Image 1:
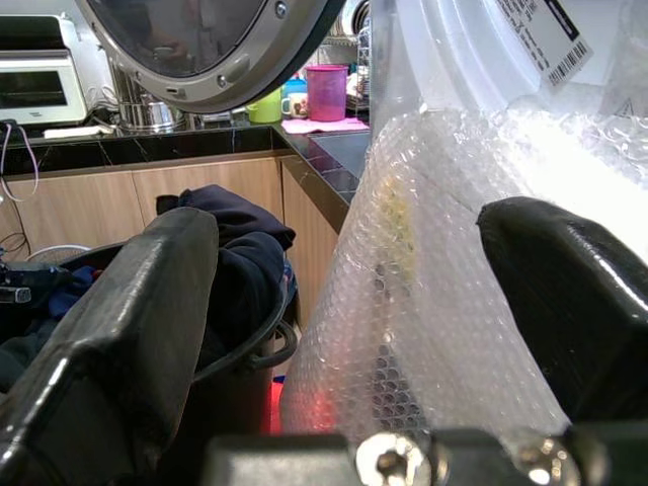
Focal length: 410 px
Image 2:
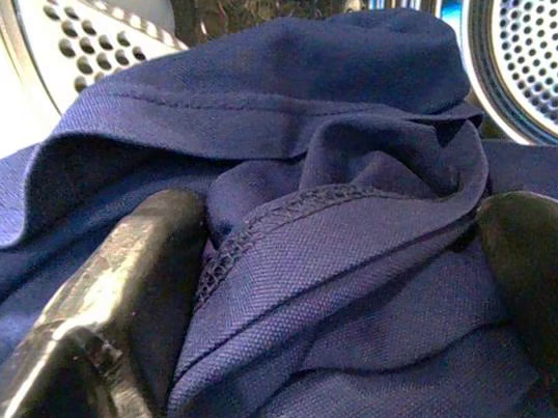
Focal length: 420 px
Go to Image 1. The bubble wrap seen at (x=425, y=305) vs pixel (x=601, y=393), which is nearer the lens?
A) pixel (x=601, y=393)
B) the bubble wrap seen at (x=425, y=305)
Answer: A) pixel (x=601, y=393)
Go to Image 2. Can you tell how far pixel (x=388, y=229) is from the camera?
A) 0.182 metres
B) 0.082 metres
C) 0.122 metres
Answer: B) 0.082 metres
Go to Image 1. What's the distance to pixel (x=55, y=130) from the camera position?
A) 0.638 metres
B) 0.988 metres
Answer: B) 0.988 metres
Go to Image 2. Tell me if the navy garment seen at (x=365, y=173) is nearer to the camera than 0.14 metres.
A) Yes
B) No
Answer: A) Yes
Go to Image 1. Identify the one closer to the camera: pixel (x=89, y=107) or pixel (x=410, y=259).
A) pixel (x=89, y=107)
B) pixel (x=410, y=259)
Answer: B) pixel (x=410, y=259)
